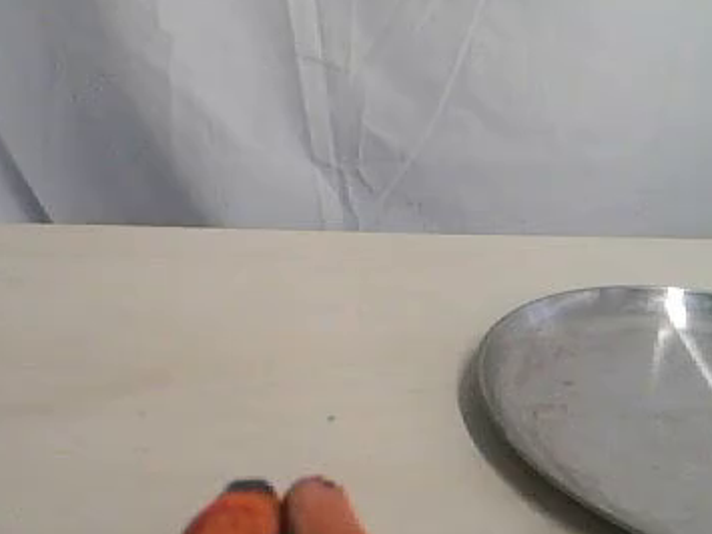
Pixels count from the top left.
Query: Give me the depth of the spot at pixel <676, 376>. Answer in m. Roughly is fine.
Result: ~0.52 m
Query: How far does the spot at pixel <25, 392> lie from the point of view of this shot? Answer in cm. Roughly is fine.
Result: ~46 cm
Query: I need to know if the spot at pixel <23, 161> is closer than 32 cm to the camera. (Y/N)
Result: N
